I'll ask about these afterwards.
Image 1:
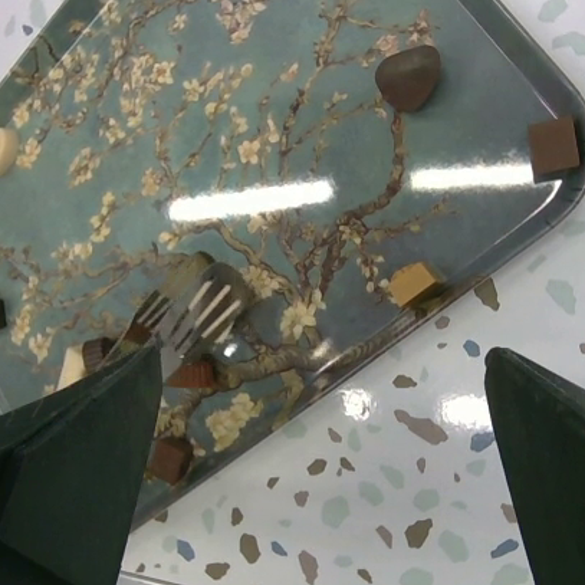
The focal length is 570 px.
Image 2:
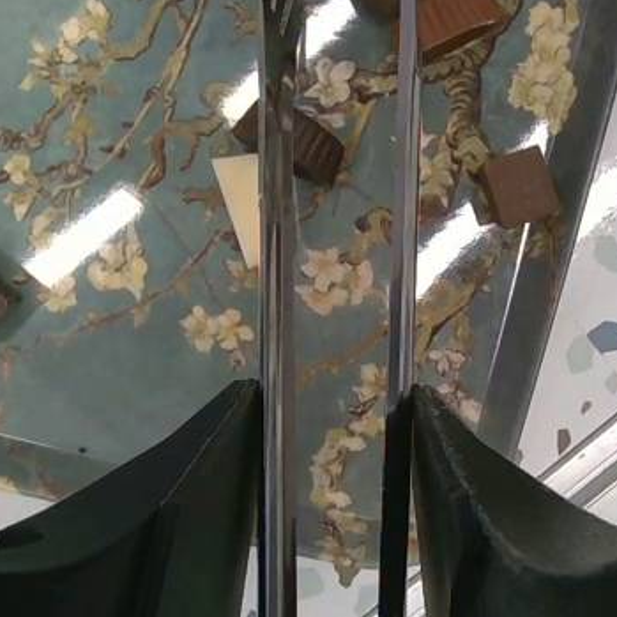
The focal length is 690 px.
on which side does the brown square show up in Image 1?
Right.
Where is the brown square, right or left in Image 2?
Right.
